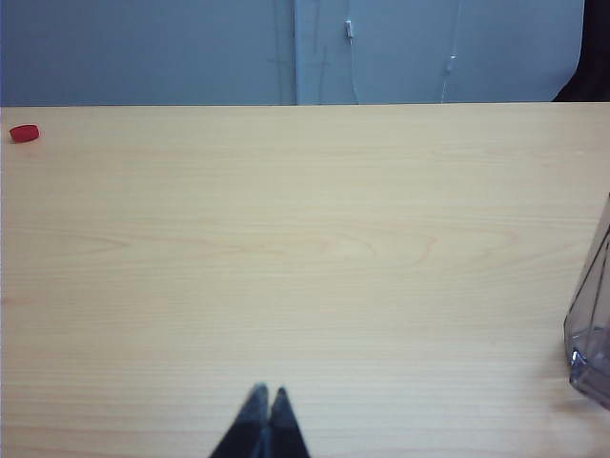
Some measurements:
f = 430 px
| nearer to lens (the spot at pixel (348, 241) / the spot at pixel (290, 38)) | the spot at pixel (348, 241) |
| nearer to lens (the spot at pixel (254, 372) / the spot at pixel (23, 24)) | the spot at pixel (254, 372) |
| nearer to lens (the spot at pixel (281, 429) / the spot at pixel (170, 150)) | the spot at pixel (281, 429) |
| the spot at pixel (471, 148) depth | 54 cm |
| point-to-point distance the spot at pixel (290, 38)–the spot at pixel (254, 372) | 164 cm |
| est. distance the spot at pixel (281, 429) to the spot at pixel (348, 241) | 30 cm |
